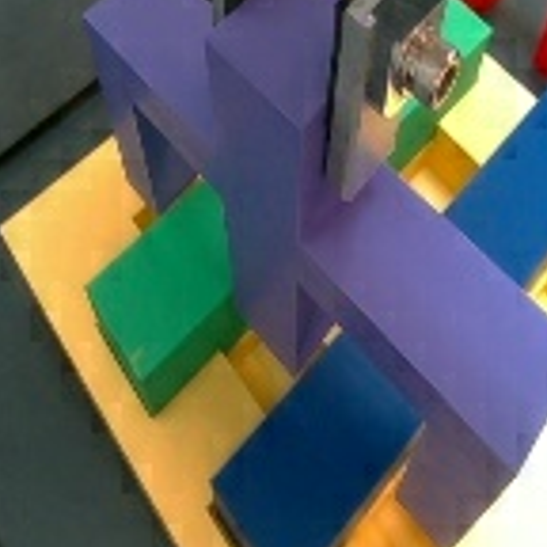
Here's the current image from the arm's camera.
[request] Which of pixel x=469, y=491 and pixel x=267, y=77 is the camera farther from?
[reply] Pixel x=469, y=491
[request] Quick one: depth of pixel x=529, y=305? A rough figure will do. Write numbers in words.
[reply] Six inches
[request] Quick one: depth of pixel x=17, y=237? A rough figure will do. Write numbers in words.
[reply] Ten inches
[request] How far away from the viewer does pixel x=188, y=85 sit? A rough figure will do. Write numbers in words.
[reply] Seven inches
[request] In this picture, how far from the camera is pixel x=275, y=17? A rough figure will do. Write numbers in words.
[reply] Six inches
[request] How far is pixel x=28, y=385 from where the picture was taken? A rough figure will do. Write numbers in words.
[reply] Eleven inches
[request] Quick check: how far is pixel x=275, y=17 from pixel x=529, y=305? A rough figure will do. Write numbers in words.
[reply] Three inches
